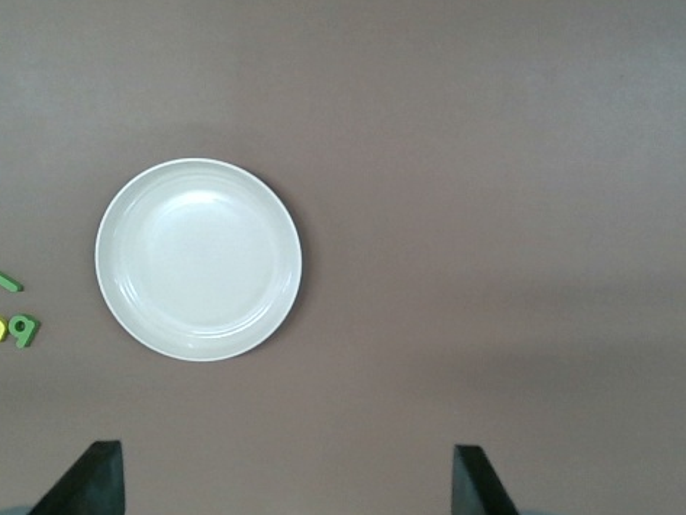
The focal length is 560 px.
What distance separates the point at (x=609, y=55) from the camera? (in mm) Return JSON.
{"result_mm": 543}

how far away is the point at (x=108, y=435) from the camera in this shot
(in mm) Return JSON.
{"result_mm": 590}

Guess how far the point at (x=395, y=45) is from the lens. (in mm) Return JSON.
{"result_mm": 536}

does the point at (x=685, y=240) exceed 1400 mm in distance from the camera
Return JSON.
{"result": false}

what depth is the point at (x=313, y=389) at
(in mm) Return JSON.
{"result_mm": 586}

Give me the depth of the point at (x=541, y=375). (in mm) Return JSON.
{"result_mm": 590}

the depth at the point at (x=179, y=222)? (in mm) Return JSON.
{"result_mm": 552}

